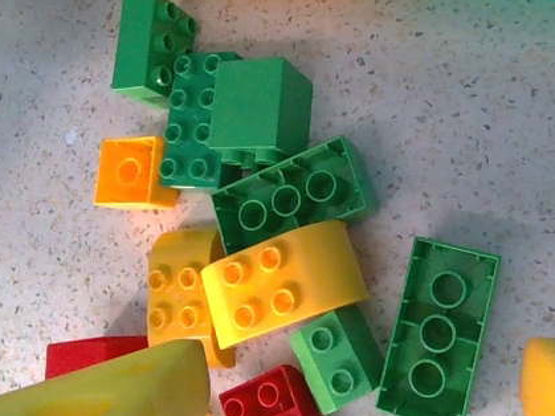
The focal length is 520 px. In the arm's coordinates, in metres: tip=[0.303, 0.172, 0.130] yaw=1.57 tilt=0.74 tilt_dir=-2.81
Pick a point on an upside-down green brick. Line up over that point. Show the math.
Upside-down green brick: at (440, 335)
Spot straight below the gripper: (443, 330)
Offset right in the picture ≈ -0.002 m
Offset up in the picture ≈ -0.002 m
Picture right, in the arm's axes = (cos(yaw), sin(yaw)) = (cos(1.57), sin(1.57)) = (0.001, 1.000)
Picture up, in the arm's axes = (-sin(yaw), cos(yaw)) = (-1.000, 0.001)
Move = offset right × picture right + offset up × picture up = -0.002 × (0.001, 1.000) + (-0.002) × (-1.000, 0.001) = (0.002, -0.002) m
Goal = tip + move = (0.303, 0.172) + (0.002, -0.002) = (0.305, 0.170) m
Length of the move = √(0.002² + (-0.002)²) = 0.003 m
Lined up before the move (within 0.02 m)? 0.003 < 0.02, so yes
